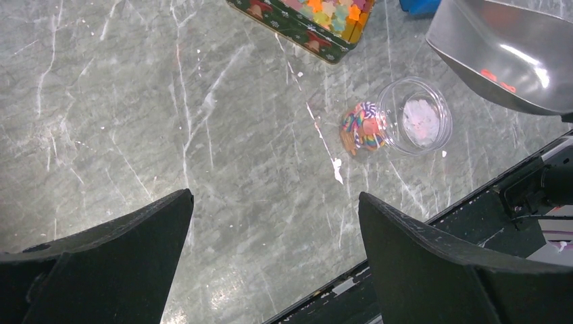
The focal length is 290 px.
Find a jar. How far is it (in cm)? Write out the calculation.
Position in the image: (403, 121)
Endpoints: (396, 81), (396, 150)
Span in pixels = 150 - 81 = 69 px
Physical span ~ 10.0 cm
Depth = focal length * physical span / span in pixels = 290 * 10.0 / 69 = 42.0 cm
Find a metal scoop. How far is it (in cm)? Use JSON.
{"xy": [502, 43], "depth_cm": 25.9}
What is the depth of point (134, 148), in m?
0.315
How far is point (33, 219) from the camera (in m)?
0.284
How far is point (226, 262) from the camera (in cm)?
33.1
